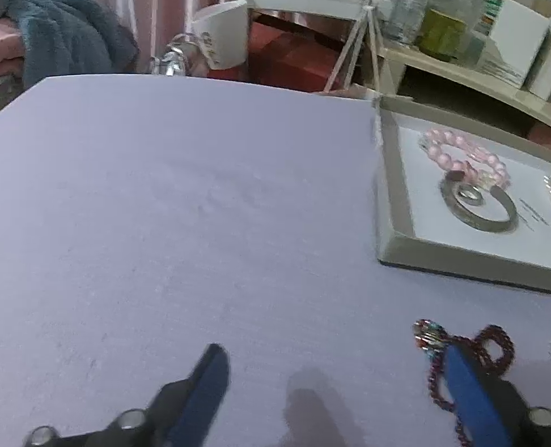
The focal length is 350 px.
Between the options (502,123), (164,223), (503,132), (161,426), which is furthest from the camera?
(502,123)

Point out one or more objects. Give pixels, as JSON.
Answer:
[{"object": "red bead bracelet", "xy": [496, 341]}]

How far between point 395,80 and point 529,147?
1.091 ft

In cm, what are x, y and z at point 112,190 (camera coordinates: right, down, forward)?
(-11.8, -2.6, 23.1)

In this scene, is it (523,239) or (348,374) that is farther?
(523,239)

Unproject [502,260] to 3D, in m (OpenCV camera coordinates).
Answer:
(0.132, 0.019, 0.172)

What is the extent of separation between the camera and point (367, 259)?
199mm

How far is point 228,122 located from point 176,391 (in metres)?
0.25

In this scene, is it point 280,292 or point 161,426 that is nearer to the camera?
point 161,426

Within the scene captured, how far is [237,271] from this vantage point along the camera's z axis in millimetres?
188

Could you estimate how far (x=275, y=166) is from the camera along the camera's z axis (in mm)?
257

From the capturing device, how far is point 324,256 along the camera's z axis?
198 mm

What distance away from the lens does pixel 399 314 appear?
172 millimetres

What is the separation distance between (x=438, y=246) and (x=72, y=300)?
0.20m

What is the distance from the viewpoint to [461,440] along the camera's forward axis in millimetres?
122

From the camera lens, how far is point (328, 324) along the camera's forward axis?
167 mm

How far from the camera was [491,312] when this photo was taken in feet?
0.57

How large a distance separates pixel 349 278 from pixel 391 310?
1.17 inches
